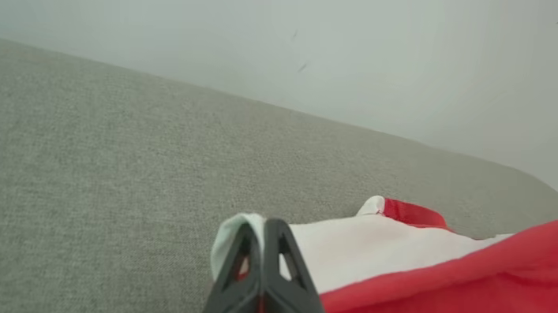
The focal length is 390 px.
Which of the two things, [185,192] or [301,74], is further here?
[301,74]

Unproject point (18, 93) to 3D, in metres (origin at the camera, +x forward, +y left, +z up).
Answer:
(0.214, 0.148, 0.036)

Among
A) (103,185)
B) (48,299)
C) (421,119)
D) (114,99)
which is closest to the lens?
(48,299)

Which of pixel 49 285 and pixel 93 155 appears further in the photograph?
pixel 93 155

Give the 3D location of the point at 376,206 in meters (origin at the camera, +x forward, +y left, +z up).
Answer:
(0.261, -0.064, -0.034)

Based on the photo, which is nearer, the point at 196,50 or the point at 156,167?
the point at 156,167

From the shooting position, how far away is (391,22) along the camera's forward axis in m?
0.507

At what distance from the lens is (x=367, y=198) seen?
0.289 meters

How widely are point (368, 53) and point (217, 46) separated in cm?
19.8

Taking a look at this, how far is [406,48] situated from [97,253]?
489 mm

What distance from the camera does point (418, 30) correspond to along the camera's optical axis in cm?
52.6

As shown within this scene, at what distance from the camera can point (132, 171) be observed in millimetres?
200

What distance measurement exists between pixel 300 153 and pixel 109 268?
0.574 feet

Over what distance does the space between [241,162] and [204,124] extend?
42 mm

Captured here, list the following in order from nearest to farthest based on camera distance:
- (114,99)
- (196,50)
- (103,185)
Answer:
(103,185)
(114,99)
(196,50)

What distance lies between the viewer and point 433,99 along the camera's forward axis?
0.608m

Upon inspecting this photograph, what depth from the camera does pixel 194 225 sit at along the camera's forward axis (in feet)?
0.618

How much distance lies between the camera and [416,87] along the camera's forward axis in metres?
0.583

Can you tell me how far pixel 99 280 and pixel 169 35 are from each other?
0.343 m

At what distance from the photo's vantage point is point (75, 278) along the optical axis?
5.50 inches

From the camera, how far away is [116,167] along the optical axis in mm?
197

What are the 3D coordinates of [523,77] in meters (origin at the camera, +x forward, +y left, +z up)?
(0.632, -0.377, 0.121)

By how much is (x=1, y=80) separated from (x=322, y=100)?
398mm
